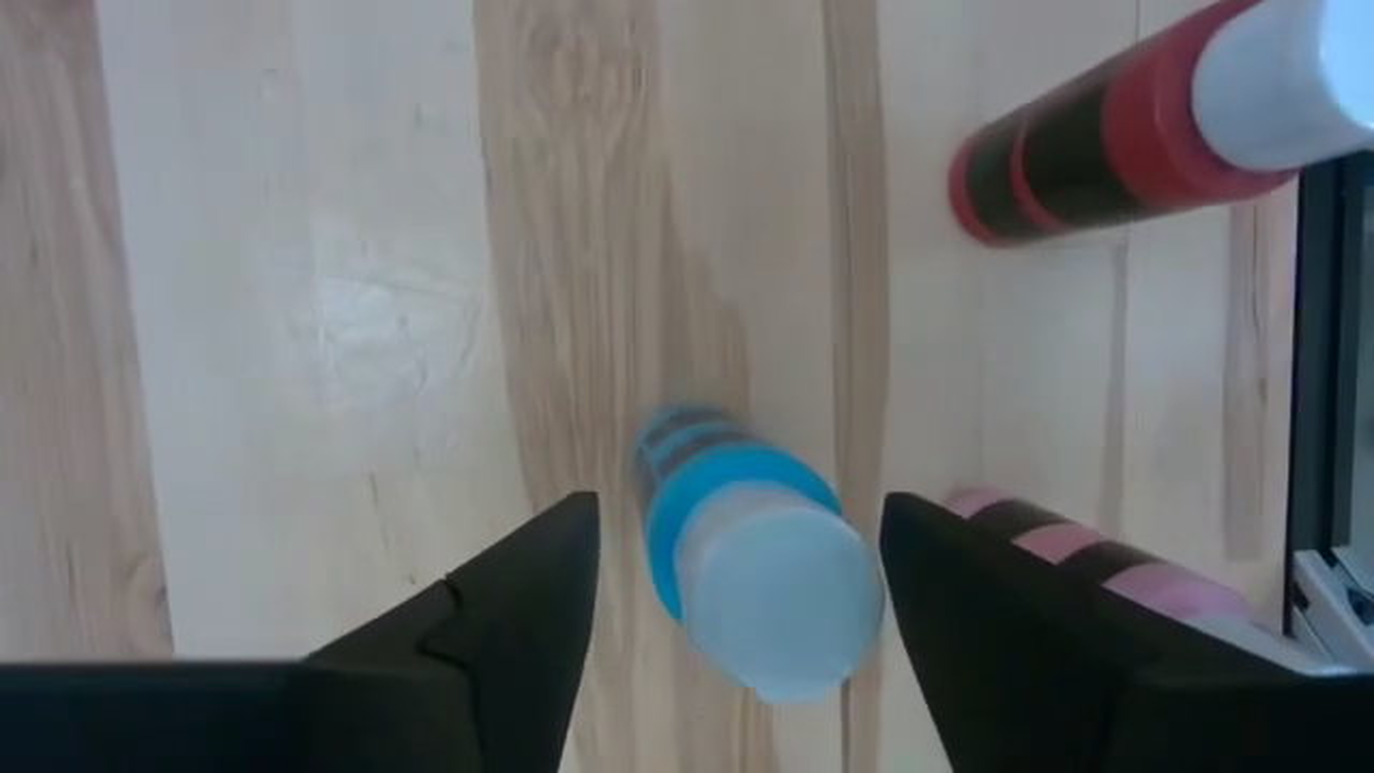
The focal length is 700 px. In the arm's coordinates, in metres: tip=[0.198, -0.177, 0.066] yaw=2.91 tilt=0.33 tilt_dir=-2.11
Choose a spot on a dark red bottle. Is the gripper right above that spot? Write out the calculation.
Dark red bottle: pixel (1117, 132)
Going straight down, the gripper lands at: (755, 514)
Error right in the image ≈ 0.071 m
Error up in the image ≈ 0.067 m
Image right, in the arm's axes = (cos(yaw), sin(yaw)) = (cos(2.91), sin(2.91)) = (-0.973, 0.230)
Image up, in the arm's axes = (-sin(yaw), cos(yaw)) = (-0.230, -0.973)
Move = error right * image right + error up * image up = 0.071 * (-0.973, 0.230) + 0.067 * (-0.230, -0.973) = (-0.084, -0.049) m
Goal = tip + move = (0.198, -0.177) + (-0.084, -0.049) = (0.114, -0.226) m
Length of the move = sqrt((-0.084)^2 + (-0.049)^2) = 0.097 m
Lined up (within 0.02 m)? 0.097 >= 0.02, so no
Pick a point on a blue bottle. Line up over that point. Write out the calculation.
Blue bottle: pixel (739, 563)
Going straight down, the gripper lands at: (755, 514)
Error right in the image ≈ -0.006 m
Error up in the image ≈ -0.001 m
Image right, in the arm's axes = (cos(yaw), sin(yaw)) = (cos(2.91), sin(2.91)) = (-0.973, 0.230)
Image up, in the arm's axes = (-sin(yaw), cos(yaw)) = (-0.230, -0.973)
Move = error right * image right + error up * image up = -0.006 * (-0.973, 0.230) + (-0.001) * (-0.230, -0.973) = (0.006, 0.000) m
Goal = tip + move = (0.198, -0.177) + (0.006, 0.000) = (0.204, -0.177) m
Length of the move = sqrt(0.006^2 + 0.000^2) = 0.006 m
Lined up before moving (within 0.02 m)? 0.006 < 0.02, so yes
